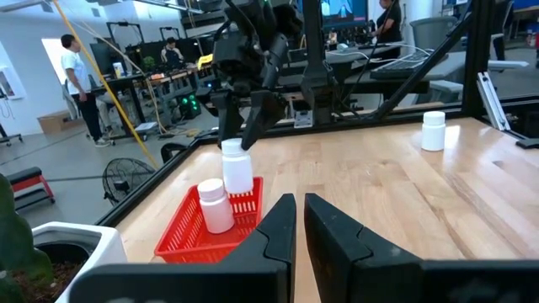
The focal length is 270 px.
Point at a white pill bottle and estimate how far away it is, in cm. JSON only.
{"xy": [237, 158], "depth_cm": 35.9}
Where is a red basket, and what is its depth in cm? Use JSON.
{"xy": [200, 248], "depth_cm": 27.6}
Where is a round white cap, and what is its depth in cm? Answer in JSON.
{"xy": [433, 117], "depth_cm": 51.4}
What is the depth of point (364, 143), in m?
0.613
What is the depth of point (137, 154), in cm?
347.3
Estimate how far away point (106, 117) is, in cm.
423.3
